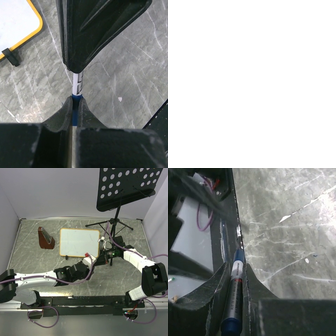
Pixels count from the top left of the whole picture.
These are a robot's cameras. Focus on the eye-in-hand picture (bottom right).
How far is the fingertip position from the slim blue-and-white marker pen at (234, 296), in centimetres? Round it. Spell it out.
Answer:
Four centimetres
